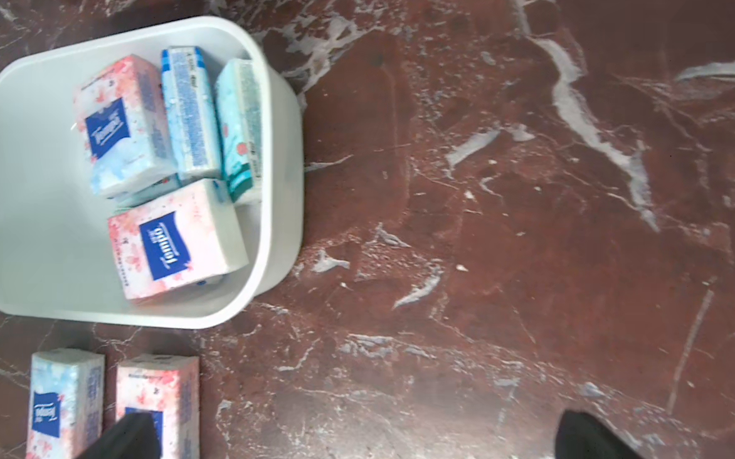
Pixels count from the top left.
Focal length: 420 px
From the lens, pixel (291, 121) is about 25.5 cm away.
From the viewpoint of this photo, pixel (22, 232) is 31.8 cm away.
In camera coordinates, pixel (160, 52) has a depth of 26.1 cm.
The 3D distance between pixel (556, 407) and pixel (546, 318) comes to 4.4 cm.
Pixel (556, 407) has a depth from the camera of 23.9 cm.
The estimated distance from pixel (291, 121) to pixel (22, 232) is 23.6 cm.
